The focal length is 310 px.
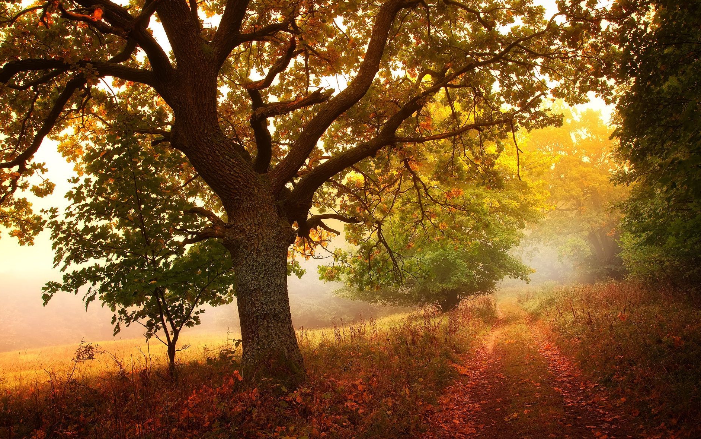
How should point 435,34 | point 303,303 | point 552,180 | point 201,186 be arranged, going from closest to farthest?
point 435,34 < point 201,186 < point 552,180 < point 303,303

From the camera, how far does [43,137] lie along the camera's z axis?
20.9 feet

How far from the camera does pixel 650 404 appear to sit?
15.6 ft

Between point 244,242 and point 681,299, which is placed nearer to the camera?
point 244,242

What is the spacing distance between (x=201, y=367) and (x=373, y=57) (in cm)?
744

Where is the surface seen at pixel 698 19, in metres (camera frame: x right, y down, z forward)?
(5.31, -3.04, 4.78)

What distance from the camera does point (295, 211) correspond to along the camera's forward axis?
667cm

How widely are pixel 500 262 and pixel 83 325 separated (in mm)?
50803

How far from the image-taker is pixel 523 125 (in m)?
7.75

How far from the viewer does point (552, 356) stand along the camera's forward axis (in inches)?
328

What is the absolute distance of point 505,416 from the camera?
5.41 metres

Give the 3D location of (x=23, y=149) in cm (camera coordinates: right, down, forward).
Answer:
(-782, -167, 744)

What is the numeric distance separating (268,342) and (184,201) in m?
3.26

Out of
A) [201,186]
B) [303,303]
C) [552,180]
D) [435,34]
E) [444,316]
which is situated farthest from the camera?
[303,303]

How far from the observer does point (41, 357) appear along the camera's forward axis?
14722 mm

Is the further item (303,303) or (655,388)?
(303,303)

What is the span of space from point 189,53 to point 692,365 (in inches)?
404

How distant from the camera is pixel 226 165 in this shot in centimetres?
575

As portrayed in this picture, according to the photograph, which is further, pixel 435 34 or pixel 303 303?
pixel 303 303

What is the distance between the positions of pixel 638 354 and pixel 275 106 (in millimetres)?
8758

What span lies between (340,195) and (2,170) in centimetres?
834

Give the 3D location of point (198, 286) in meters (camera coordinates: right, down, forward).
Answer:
(-2.97, 1.32, 6.10)

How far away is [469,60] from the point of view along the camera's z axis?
724 cm
